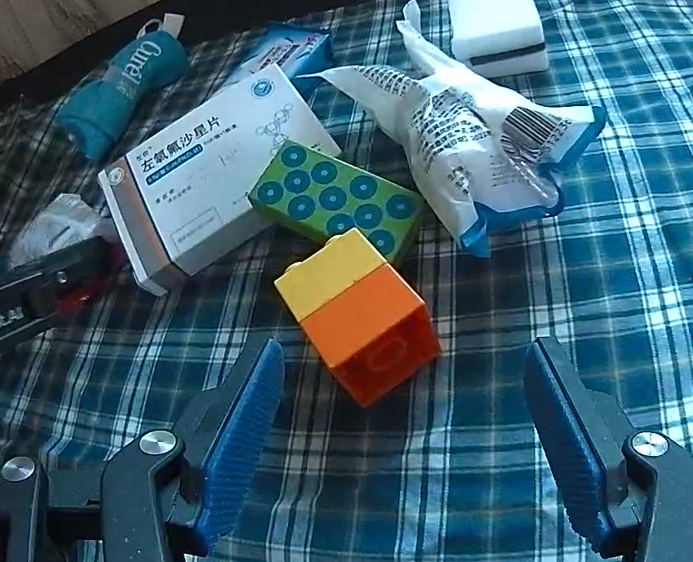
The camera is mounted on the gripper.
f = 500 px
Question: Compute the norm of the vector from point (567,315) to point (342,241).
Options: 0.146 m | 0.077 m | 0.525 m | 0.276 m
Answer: 0.077 m

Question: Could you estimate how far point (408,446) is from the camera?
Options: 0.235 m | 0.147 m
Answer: 0.147 m

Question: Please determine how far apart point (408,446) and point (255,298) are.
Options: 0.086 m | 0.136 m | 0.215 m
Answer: 0.086 m

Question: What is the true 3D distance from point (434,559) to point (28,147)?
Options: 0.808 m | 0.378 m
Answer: 0.378 m

